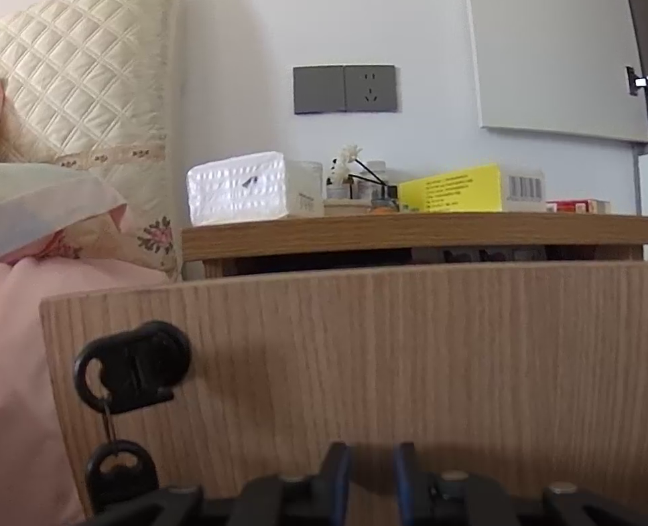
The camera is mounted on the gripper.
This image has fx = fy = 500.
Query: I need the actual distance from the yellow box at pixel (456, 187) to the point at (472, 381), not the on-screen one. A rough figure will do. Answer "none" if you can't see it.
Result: ~12 inches.
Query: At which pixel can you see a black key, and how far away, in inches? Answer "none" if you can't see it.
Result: (135, 361), 6 inches
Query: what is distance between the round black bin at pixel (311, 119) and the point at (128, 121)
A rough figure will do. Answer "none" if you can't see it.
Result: none
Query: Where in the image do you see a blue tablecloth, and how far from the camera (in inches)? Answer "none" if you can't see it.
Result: none
